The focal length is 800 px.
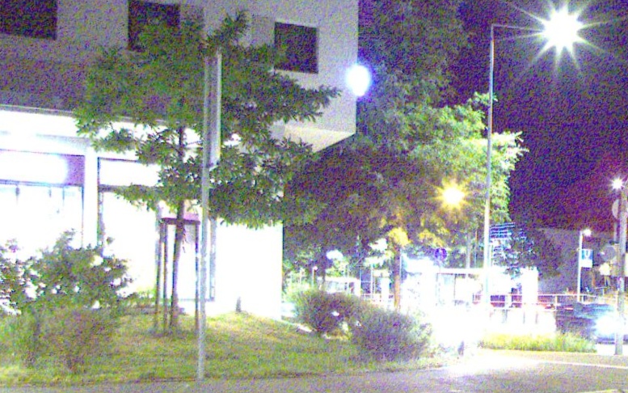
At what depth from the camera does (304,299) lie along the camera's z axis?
57.3ft

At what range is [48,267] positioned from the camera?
11.7 m

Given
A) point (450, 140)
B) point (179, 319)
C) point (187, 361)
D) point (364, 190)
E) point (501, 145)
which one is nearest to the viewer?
point (187, 361)

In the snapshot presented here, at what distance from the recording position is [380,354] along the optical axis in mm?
11712

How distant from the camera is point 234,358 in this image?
11020mm

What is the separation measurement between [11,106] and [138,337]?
6668 mm

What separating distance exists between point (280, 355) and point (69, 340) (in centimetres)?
315

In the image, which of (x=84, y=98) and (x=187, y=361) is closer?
(x=187, y=361)

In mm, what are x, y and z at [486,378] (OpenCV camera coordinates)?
(2224, 2248, 9977)

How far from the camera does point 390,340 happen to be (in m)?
12.1

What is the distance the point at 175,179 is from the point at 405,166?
18455 millimetres

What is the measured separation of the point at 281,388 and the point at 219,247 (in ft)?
41.9

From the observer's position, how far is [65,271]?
12068mm

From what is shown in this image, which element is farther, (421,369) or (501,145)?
(501,145)

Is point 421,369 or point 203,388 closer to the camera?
point 203,388

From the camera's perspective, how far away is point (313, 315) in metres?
17.4

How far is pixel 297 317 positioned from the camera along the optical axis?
17579 millimetres

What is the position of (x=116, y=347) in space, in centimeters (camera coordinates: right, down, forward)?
(-288, 218, 1230)

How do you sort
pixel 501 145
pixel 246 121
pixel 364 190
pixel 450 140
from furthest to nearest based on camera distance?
pixel 501 145 → pixel 364 190 → pixel 450 140 → pixel 246 121

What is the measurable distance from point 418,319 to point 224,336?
359 cm

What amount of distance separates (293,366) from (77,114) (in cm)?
691

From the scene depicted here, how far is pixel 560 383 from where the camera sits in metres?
9.74

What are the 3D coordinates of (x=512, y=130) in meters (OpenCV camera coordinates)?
(8.22, -2.65, 32.51)
